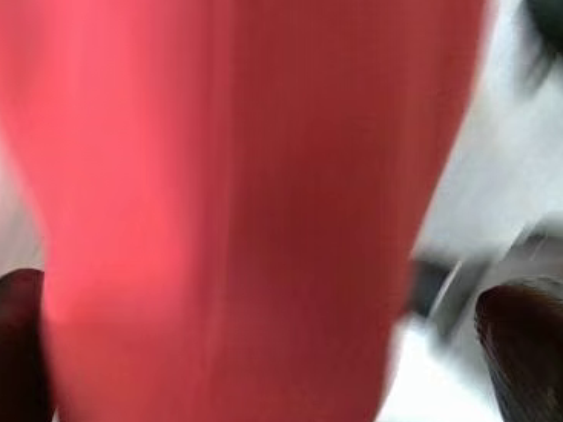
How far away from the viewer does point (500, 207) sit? About 23.9 in
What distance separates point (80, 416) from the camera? About 2.8 in
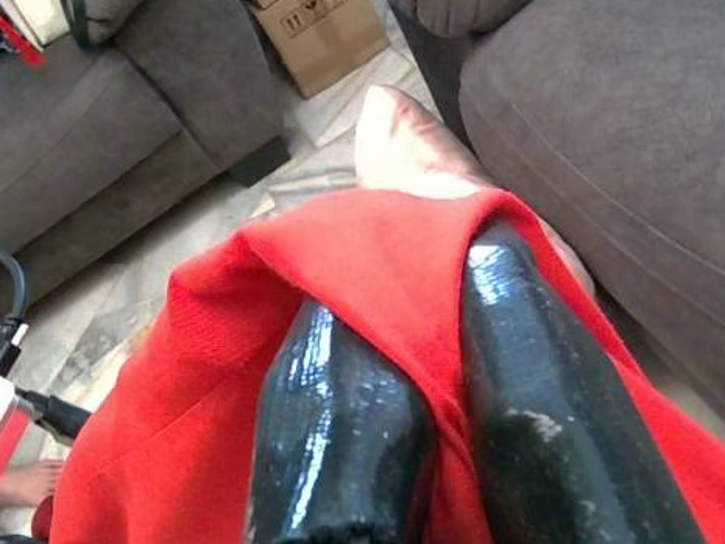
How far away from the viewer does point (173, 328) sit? About 3.7 in
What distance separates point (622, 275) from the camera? About 20.5 in
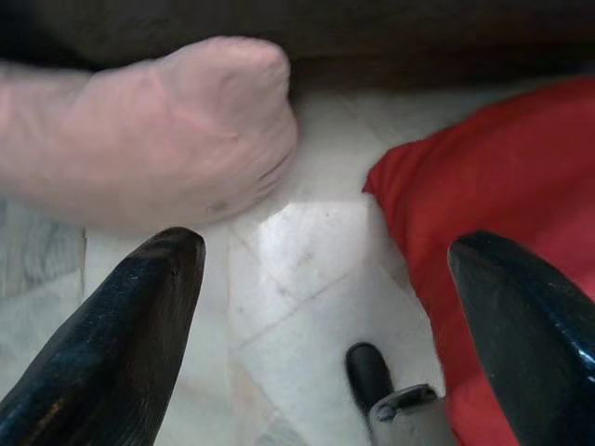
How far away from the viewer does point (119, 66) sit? About 16.8 in
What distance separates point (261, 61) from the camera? About 14.7 in
